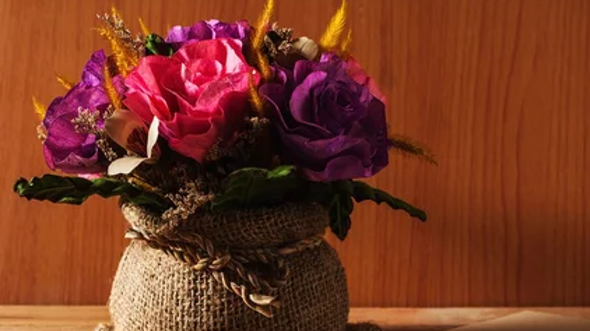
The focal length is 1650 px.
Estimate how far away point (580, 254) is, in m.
0.866
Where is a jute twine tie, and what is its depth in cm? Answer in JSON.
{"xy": [232, 264], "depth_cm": 68.4}
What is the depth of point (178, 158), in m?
0.687
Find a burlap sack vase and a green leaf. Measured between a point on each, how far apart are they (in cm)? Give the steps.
Burlap sack vase: at (222, 285), depth ≈ 68.6 cm
Green leaf: at (85, 190), depth ≈ 69.5 cm
Offset across the image ≈ 7.1 cm
Depth offset = 69.5 − 68.6 = 0.9 cm
Straight-line distance = √(offset across the image² + depth offset²) = √(7.1² + 0.9²) = 7.2 cm
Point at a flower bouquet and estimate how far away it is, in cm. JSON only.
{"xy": [224, 187], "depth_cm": 67.6}
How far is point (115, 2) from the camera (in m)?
0.857
